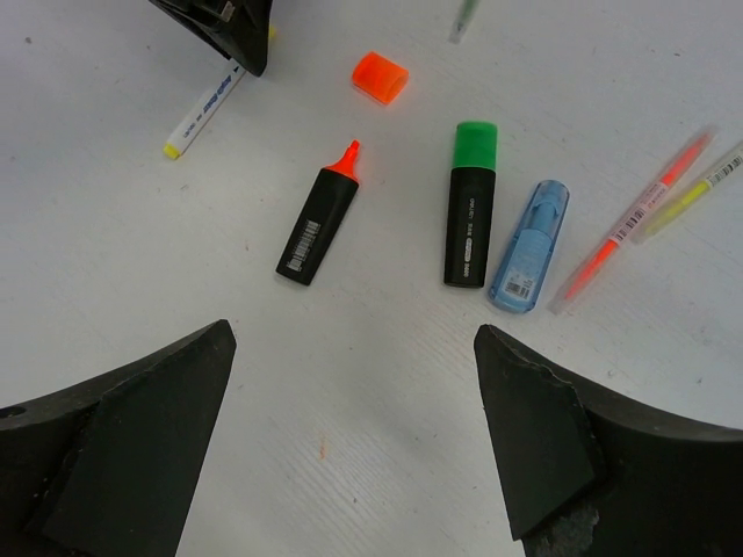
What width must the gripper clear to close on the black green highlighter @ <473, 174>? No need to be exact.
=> Width-wise, the black green highlighter @ <473, 174> comes in at 3 cm.
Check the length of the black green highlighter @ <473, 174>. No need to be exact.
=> The actual length of the black green highlighter @ <473, 174> is close to 10 cm.
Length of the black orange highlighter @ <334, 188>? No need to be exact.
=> The physical length of the black orange highlighter @ <334, 188> comes to roughly 10 cm.
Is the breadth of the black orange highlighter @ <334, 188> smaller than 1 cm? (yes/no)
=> no
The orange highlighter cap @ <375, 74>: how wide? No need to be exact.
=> A gripper closing on the orange highlighter cap @ <375, 74> needs an opening of about 3 cm.
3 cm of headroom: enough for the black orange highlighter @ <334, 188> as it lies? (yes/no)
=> yes
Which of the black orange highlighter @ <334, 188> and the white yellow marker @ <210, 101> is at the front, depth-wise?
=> Between the black orange highlighter @ <334, 188> and the white yellow marker @ <210, 101>, the one more in the foreground is the black orange highlighter.
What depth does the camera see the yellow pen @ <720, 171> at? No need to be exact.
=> In this image, the depth of the yellow pen @ <720, 171> is roughly 27 cm.
